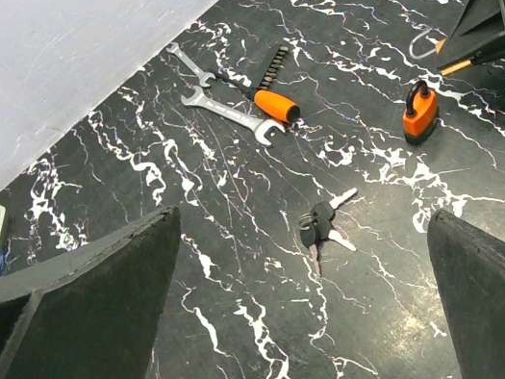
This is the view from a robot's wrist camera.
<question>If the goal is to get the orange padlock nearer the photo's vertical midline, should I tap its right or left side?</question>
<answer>right</answer>
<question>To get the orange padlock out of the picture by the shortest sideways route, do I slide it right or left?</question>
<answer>right</answer>
